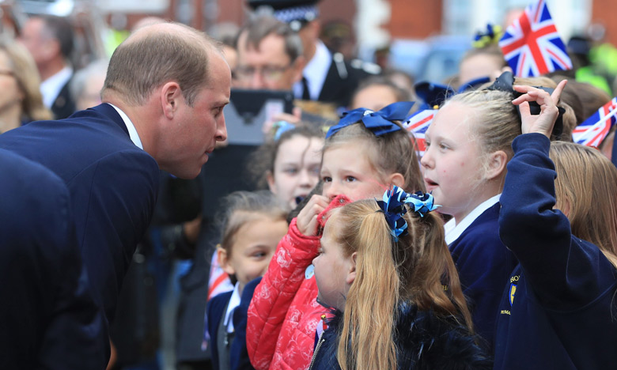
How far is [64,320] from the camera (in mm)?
4036

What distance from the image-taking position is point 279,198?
835cm

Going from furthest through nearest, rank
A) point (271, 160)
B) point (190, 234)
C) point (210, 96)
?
point (190, 234) > point (271, 160) > point (210, 96)

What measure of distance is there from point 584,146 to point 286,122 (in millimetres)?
4000

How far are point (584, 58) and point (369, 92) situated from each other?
538 cm

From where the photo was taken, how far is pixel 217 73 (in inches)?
232

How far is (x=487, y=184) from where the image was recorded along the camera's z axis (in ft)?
19.6

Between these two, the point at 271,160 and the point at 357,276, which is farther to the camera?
the point at 271,160

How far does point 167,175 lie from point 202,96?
4896 mm

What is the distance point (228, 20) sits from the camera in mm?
51716

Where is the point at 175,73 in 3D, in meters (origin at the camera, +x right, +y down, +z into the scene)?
(-0.48, -0.40, 5.70)

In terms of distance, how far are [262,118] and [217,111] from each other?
4163 mm

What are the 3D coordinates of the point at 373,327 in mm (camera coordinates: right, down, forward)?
(210, 459, 5094)

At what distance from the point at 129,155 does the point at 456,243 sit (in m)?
1.52

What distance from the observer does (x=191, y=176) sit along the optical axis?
20.2 feet

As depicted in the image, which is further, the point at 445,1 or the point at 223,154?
the point at 445,1

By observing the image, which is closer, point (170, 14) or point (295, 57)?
point (295, 57)

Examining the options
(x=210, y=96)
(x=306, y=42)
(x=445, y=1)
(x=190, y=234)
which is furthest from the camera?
(x=445, y=1)

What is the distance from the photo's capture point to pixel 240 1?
5150 cm

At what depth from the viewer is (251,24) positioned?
1184 centimetres

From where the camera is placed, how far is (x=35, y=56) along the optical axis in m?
15.1

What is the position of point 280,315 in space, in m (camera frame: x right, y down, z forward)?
(-0.11, 0.51, 6.19)

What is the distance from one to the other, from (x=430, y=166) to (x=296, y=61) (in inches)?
219
